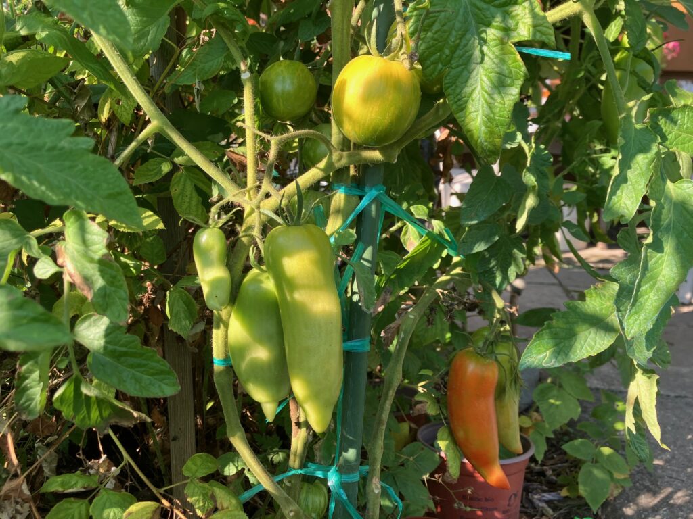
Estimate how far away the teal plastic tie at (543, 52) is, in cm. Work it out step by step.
Edge pixels: (516, 49), (571, 57)
Actual size ≈ 6.1 cm
Size in the image = sqrt((571 - 516)^2 + (57 - 49)^2) = 56 px
Focal length ≈ 660 px
Depth = focal length * actual size / size in the image = 660 * 6.1 / 56 = 71.9 cm
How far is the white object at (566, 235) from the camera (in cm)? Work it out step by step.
Edge pixels: (566, 205), (566, 252)
Actual size ≈ 31.6 cm
Size in the image = 252 - 205 = 47 px
Depth = focal length * actual size / size in the image = 660 * 31.6 / 47 = 443.7 cm
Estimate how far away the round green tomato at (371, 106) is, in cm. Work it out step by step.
Edge pixels: (376, 55), (376, 146)
Actual size ≈ 8.5 cm
Size in the image = 146 - 55 = 91 px
Depth = focal length * actual size / size in the image = 660 * 8.5 / 91 = 61.6 cm
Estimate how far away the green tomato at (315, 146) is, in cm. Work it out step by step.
Edge pixels: (318, 125), (311, 167)
Actual size ≈ 5.1 cm
Size in the image = sqrt((318 - 311)^2 + (167 - 125)^2) = 43 px
Depth = focal length * actual size / size in the image = 660 * 5.1 / 43 = 78.3 cm
